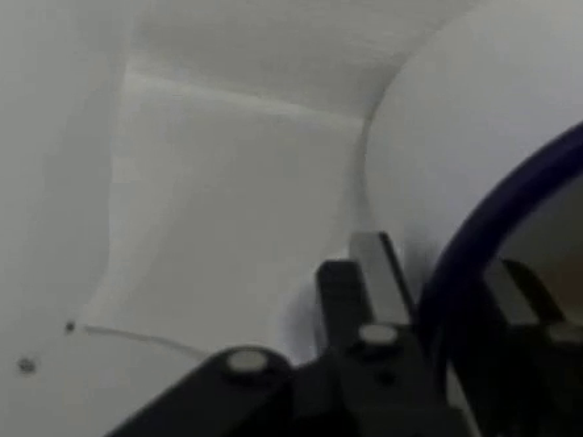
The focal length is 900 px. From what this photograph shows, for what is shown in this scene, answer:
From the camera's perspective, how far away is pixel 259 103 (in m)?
0.210

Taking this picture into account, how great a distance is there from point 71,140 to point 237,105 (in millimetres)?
41

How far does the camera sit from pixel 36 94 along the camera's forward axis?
0.675ft

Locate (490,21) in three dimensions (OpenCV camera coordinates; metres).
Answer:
(0.043, -0.043, 0.199)

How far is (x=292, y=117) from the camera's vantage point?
212 millimetres

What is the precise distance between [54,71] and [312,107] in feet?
0.198

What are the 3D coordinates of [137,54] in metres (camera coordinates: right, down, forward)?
(-0.035, -0.037, 0.202)

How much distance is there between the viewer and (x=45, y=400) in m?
0.253

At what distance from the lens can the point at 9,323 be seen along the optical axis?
0.782ft

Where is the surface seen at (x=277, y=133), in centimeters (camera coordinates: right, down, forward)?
(-0.4, -2.0, 21.4)

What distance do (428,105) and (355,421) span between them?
9.9cm

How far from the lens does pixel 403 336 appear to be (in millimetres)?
127

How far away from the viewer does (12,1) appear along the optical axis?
194mm

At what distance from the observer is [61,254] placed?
8.99 inches

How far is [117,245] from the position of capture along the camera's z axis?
228 millimetres
